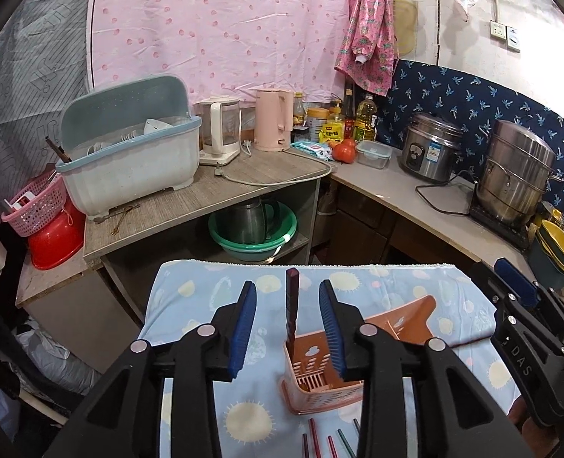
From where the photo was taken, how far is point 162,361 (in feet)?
0.211

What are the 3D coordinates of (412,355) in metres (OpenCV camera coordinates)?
(0.046, 0.045, 0.064)

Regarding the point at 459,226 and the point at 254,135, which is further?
the point at 254,135

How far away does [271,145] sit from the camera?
2.807ft

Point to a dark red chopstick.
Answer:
(292, 313)

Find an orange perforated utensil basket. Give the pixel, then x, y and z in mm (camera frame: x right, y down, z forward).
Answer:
[324, 373], at (59, 205, 280)

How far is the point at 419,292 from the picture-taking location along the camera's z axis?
0.388 meters

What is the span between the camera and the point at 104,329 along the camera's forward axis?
1.717 ft

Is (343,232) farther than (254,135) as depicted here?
Yes

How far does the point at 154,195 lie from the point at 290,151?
537 millimetres

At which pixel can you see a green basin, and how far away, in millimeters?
(288, 226), 891 millimeters

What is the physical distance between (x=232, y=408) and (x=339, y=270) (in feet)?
1.086

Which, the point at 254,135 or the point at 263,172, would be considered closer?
the point at 263,172

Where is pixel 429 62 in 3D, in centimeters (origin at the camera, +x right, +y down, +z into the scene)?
(77.0, -87.3, 79.8)

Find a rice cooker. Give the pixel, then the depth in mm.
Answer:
(430, 147), 718 mm

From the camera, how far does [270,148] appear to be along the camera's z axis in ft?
2.833

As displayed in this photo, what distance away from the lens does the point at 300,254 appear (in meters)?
1.046

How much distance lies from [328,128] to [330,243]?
0.548 meters

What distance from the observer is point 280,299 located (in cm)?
39.2

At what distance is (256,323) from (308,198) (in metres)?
0.626

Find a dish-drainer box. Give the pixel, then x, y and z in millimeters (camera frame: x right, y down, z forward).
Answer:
[132, 162], at (-353, -155, 448)

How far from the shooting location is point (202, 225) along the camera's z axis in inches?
36.89

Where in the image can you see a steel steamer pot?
(517, 169)
